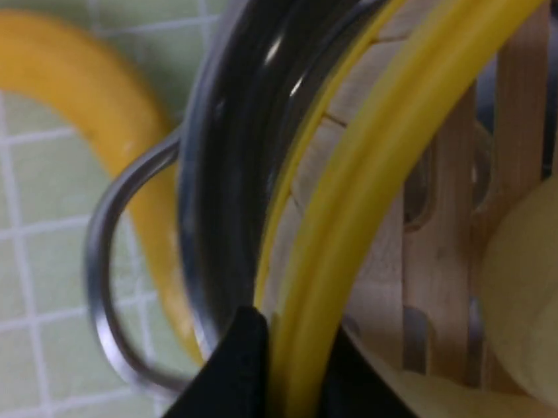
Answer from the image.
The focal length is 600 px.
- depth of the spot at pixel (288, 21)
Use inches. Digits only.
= 8.2
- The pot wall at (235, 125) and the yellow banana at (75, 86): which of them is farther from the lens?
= yellow banana
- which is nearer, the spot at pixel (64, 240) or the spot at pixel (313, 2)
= spot at pixel (313, 2)
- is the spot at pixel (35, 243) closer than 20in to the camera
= yes
